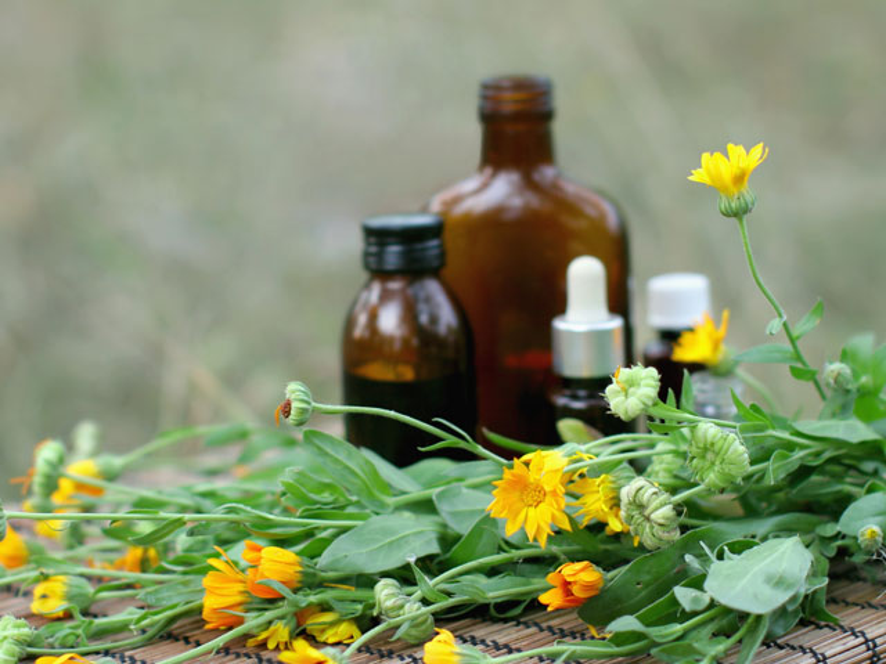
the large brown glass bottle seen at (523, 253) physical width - 0.071 meters
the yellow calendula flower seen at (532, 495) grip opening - 0.026 meters
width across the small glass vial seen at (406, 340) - 0.046 meters
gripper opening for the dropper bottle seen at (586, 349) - 0.026 meters
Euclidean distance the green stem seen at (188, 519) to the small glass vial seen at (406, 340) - 0.123 meters
